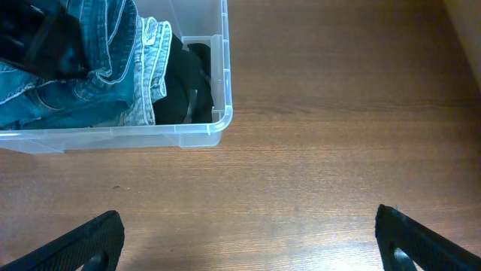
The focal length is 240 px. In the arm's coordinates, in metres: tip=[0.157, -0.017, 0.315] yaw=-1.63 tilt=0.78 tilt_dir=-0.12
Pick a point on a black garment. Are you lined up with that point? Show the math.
Black garment: at (188, 72)
Where the gripper would land, going straight down: (227, 224)
Gap right in the picture ~ -0.069 m
Gap up in the picture ~ 0.227 m
Picture right, in the arm's axes = (cos(yaw), sin(yaw)) = (cos(-1.63), sin(-1.63)) = (-0.059, -0.998)
Picture up, in the arm's axes = (-sin(yaw), cos(yaw)) = (0.998, -0.059)
Move = gap right * picture right + gap up * picture up = -0.069 * (-0.059, -0.998) + 0.227 * (0.998, -0.059) = (0.231, 0.055) m
Goal = tip + move = (0.157, -0.017) + (0.231, 0.055) = (0.388, 0.038) m
Length of the move = sqrt(0.231**2 + 0.055**2) = 0.237 m
Lined up (within 0.02 m)? 0.237 >= 0.02, so no
